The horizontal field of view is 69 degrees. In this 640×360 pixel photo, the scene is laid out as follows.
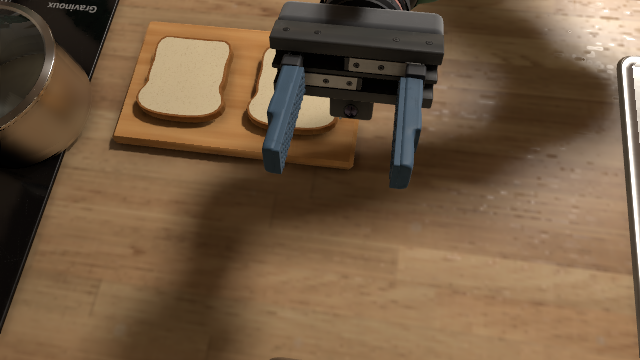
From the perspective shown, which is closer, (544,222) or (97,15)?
(544,222)

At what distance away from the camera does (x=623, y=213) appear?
0.520 m

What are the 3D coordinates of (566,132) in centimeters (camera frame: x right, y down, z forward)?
(29.6, -5.7, 55.7)

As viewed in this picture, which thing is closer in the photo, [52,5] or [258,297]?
[258,297]

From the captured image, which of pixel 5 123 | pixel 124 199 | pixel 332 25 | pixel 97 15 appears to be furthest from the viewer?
pixel 97 15

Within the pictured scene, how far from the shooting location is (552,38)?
1.980ft

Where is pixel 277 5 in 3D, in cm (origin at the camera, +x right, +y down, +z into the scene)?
(-5.9, -24.2, 64.5)

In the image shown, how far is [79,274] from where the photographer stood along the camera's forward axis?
53.0 cm

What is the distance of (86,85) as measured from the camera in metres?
0.586

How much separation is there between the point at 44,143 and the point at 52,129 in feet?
0.067

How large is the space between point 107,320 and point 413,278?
33.9 cm

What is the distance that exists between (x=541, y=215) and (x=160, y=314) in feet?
1.438

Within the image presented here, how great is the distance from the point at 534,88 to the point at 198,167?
42.8 cm

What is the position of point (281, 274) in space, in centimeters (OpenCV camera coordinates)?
(-4.3, 10.5, 51.7)

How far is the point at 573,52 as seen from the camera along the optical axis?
59.5 centimetres

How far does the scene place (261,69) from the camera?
577 millimetres

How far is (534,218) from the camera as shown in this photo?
0.524 metres

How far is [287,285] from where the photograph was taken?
513 millimetres

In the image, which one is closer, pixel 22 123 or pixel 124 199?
pixel 22 123

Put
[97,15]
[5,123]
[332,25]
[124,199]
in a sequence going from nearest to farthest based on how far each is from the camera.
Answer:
1. [332,25]
2. [5,123]
3. [124,199]
4. [97,15]

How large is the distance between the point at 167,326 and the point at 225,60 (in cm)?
32.3

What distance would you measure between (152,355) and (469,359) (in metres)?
0.332

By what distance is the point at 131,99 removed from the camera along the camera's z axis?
1.926 ft
